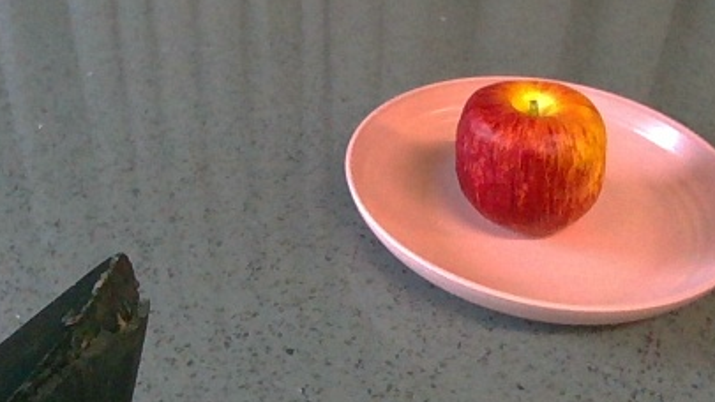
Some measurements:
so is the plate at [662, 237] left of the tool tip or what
no
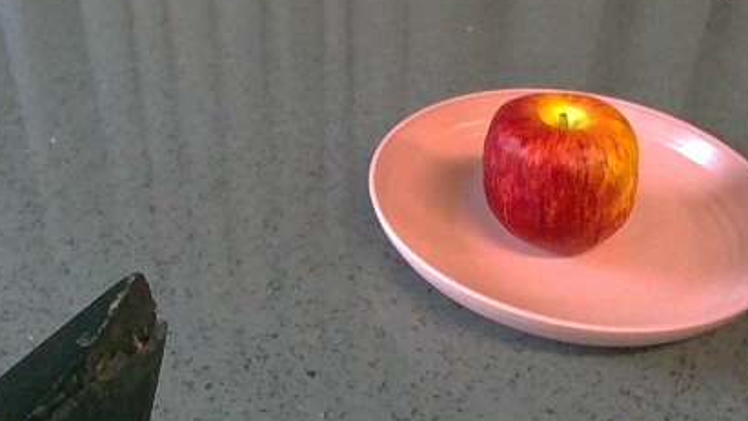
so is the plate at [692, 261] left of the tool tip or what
no
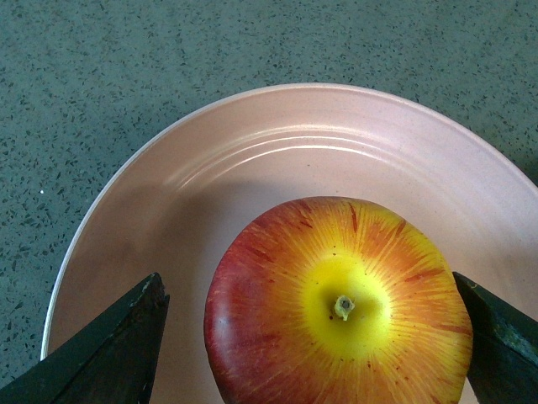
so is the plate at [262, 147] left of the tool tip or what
yes
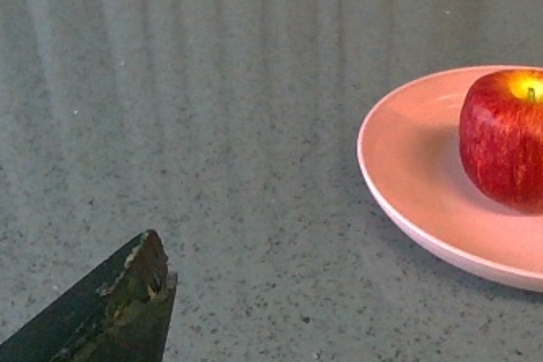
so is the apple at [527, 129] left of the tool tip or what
no
